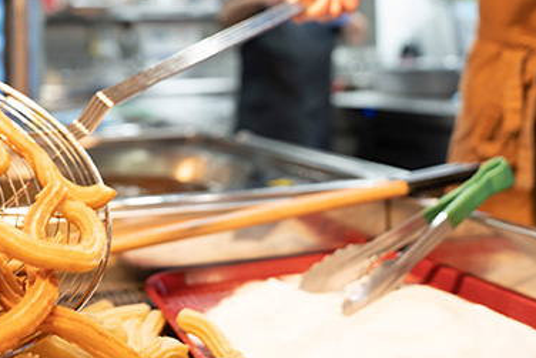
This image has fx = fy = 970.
* **the green rubber grip compared to point (10, 330), nearer:** Point (10, 330)
* **real distance the green rubber grip at pixel (473, 191) to the wooden handled tool at pixel (290, 207):** 6.4 inches
* **front-most of the tong with green handle, point (328, 7):** The tong with green handle
* **lens-to-wooden handled tool distance:** 35.3 inches
* **camera range to point (528, 238):** 32.4 inches
